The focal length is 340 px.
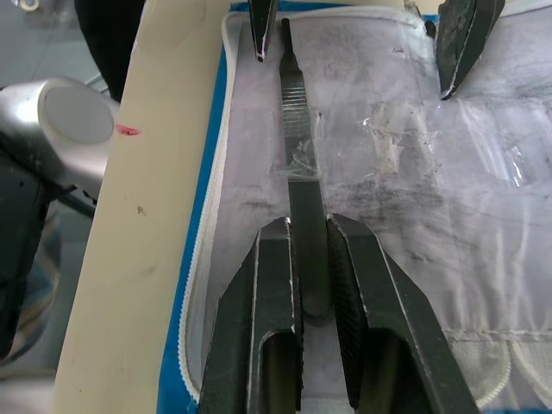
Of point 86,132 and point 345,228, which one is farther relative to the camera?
point 86,132

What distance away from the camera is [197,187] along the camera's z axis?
0.388 feet

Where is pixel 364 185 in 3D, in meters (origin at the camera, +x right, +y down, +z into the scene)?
(0.030, -0.006, 0.111)

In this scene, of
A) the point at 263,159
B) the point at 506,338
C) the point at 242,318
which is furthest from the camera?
the point at 263,159

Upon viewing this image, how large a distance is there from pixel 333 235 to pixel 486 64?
0.346ft

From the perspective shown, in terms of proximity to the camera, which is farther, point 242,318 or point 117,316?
point 117,316

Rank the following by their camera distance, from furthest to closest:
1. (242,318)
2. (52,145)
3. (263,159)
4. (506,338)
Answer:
(52,145) → (263,159) → (506,338) → (242,318)

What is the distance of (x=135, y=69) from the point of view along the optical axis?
0.483 feet

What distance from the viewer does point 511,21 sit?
0.149m

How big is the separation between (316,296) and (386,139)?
6.3 centimetres

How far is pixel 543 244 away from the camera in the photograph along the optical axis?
10.1cm

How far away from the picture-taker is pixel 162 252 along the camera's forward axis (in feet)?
0.353

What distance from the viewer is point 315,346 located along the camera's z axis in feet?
0.277

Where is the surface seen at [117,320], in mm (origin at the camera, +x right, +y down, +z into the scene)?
(-46, 34, 99)

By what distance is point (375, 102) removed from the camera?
129 millimetres

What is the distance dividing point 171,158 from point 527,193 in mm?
123

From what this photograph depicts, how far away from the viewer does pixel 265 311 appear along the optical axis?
0.198 ft

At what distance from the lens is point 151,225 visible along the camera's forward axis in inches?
4.42

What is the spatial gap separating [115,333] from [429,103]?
13.4cm

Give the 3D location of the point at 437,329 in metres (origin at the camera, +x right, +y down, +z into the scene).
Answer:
(0.029, 0.023, 0.060)

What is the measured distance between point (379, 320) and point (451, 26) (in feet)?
0.422

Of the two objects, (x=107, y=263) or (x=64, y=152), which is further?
(x=64, y=152)

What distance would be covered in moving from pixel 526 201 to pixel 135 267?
127 millimetres
